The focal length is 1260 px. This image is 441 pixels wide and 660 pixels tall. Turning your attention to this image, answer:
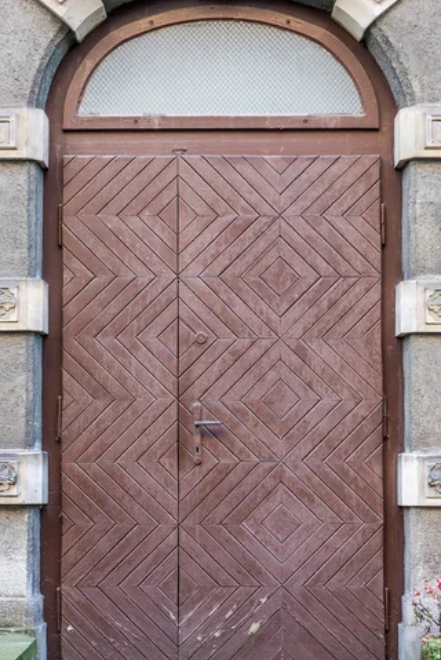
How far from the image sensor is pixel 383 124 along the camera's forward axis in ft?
22.1

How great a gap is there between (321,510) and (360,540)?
0.25 m

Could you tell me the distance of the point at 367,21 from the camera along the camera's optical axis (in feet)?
21.5

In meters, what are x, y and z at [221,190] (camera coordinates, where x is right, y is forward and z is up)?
(0.00, 6.66, 0.74)

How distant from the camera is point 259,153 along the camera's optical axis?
22.0 ft

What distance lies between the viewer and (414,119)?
255 inches

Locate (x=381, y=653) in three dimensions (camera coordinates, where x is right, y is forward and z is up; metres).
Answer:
(0.82, 6.48, -1.65)

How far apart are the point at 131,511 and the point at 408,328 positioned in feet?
5.59

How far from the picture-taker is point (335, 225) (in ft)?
21.8

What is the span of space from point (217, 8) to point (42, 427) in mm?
2431

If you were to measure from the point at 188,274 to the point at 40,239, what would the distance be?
0.80 meters

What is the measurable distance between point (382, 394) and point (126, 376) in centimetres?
134

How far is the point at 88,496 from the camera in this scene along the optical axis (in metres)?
6.53

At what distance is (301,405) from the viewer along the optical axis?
657cm

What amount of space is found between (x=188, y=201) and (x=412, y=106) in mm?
1271

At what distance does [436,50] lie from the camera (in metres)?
6.52

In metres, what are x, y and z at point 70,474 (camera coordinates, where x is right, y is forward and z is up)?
(-0.77, 6.55, -0.75)

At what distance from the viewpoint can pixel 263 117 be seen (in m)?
6.70
